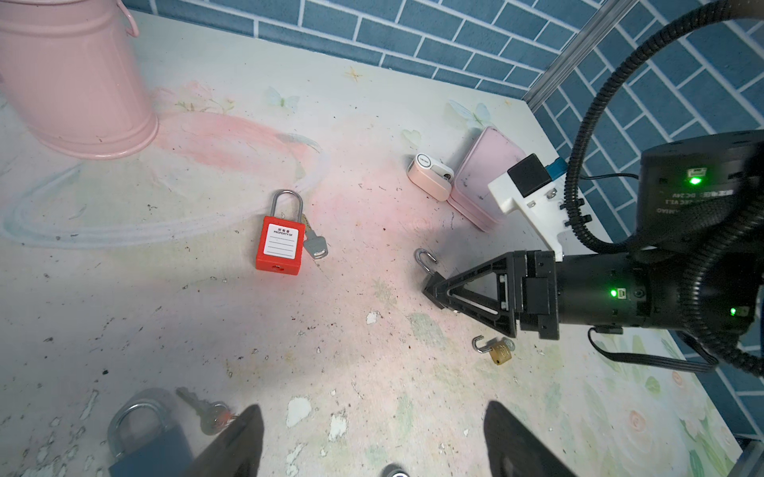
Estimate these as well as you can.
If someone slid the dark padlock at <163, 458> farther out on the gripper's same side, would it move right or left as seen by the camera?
Left.
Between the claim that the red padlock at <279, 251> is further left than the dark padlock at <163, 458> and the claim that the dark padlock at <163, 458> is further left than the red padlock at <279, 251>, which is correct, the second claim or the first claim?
The second claim.
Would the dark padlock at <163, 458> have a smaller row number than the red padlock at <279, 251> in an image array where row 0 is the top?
No.
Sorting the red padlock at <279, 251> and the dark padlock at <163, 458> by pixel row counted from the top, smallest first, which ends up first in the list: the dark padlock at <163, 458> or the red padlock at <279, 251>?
The red padlock.
